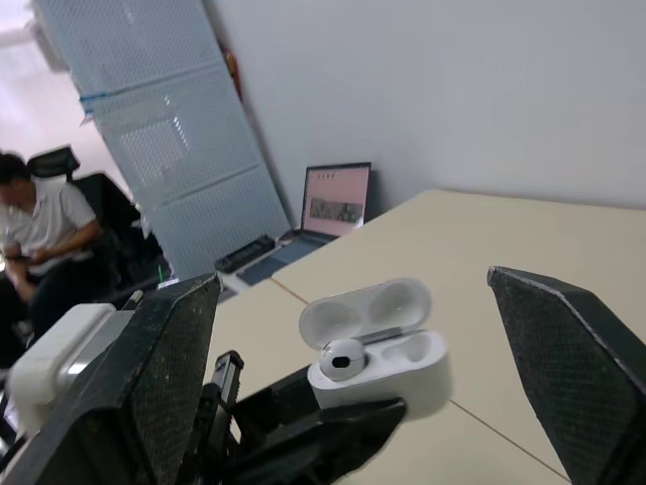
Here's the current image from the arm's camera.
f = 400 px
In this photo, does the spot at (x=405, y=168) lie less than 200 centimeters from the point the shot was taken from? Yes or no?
Yes.
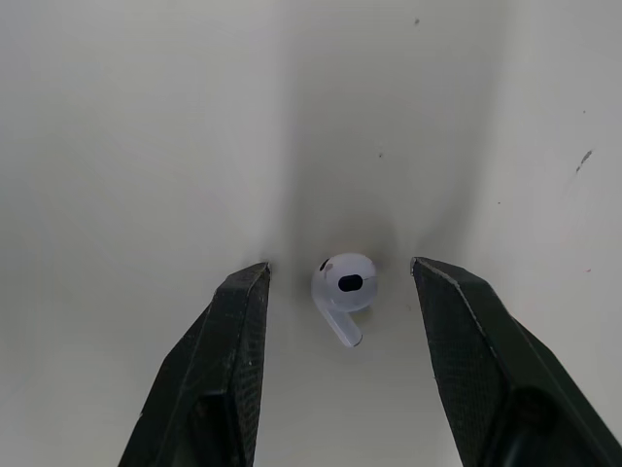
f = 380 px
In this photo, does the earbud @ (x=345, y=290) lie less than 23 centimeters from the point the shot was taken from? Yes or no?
Yes.
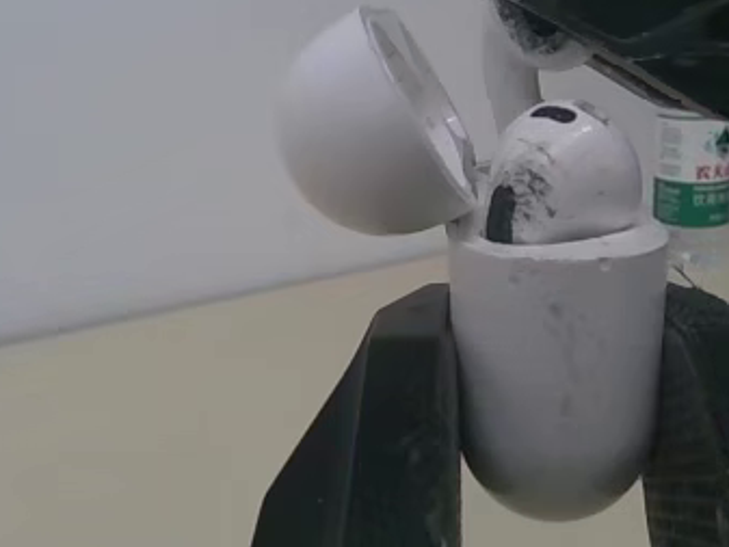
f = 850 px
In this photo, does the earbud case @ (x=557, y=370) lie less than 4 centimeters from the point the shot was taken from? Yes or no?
No.
